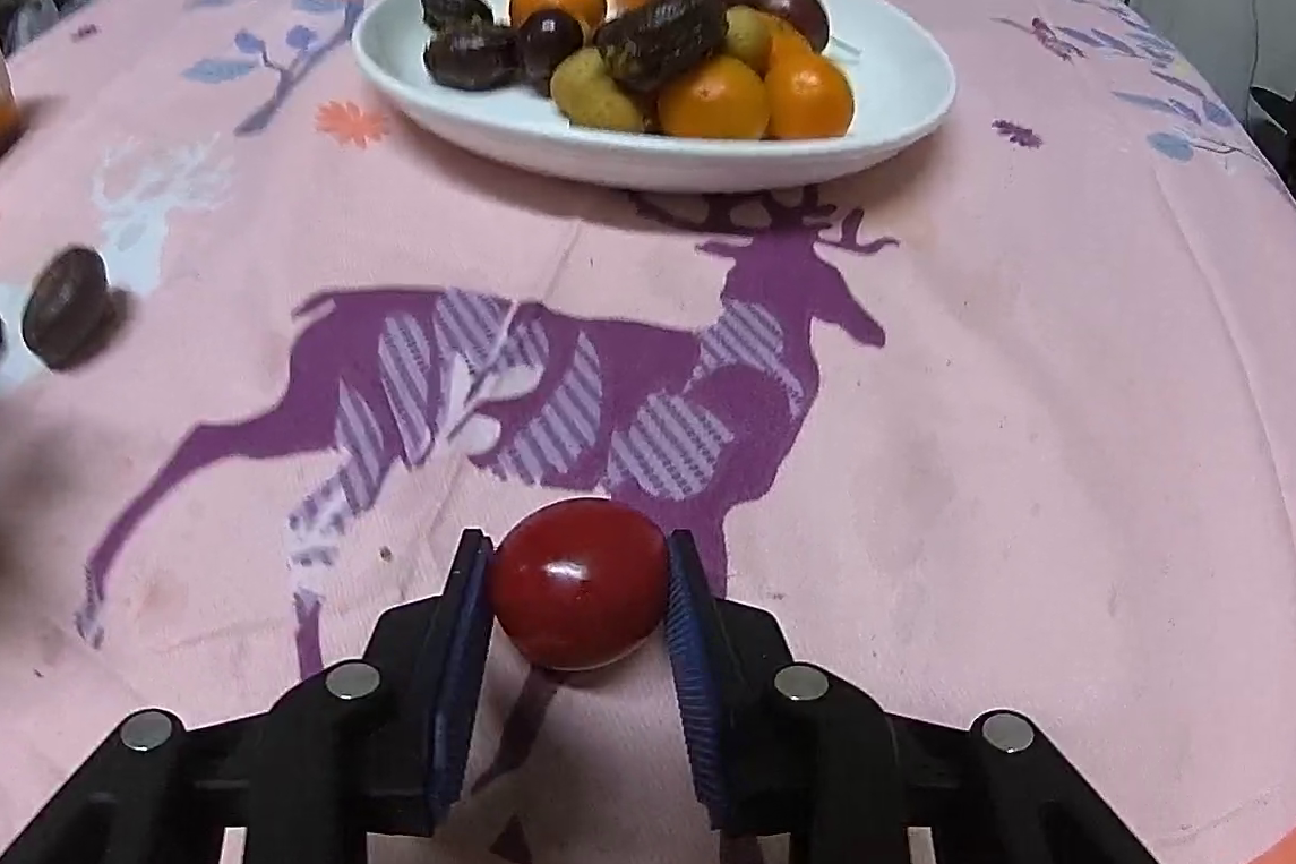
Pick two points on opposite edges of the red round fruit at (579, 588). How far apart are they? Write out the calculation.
True size ≈ 3.1 cm
Edge pixels: (579, 497), (579, 673)
Size in pixels = 673 - 497 = 176 px
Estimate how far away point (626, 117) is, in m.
0.214
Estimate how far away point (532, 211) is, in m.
0.220
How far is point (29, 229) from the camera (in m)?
0.231
